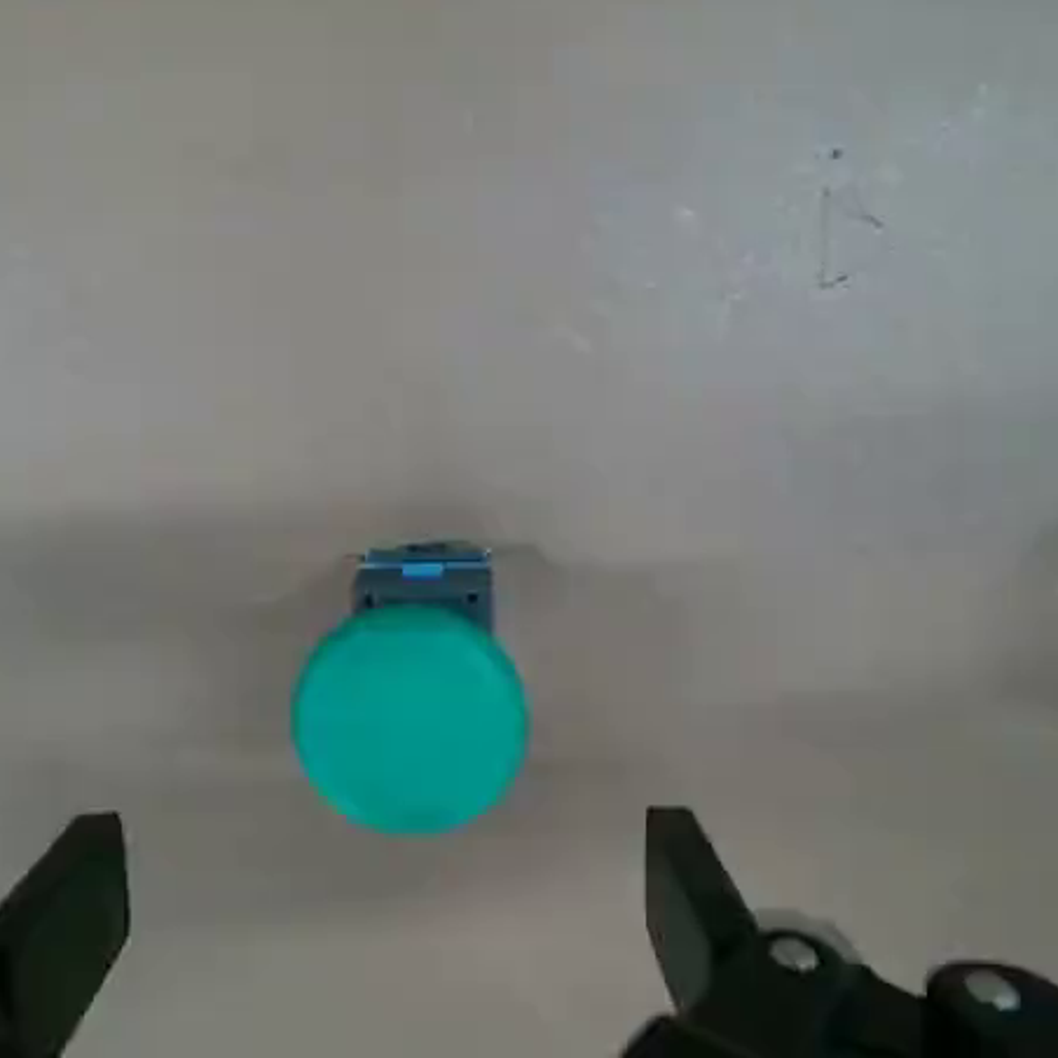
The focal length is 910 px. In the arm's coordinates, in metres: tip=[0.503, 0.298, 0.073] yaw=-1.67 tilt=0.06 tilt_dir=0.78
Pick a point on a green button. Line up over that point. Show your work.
Green button: pixel (410, 712)
Going straight down, the gripper lands at: (393, 817)
Offset right in the picture ≈ 0.004 m
Offset up in the picture ≈ 0.020 m
Picture right, in the arm's axes = (cos(yaw), sin(yaw)) = (cos(-1.67), sin(-1.67)) = (-0.099, -0.995)
Picture up, in the arm's axes = (-sin(yaw), cos(yaw)) = (0.995, -0.099)
Move = offset right × picture right + offset up × picture up = 0.004 × (-0.099, -0.995) + 0.020 × (0.995, -0.099) = (0.020, -0.006) m
Target = tip + move = (0.503, 0.298) + (0.020, -0.006) = (0.523, 0.292) m
Distance to move = √(0.020² + (-0.006)²) = 0.021 m
Lined up to begin with (within 0.02 m)? 0.021 ≥ 0.02, so no
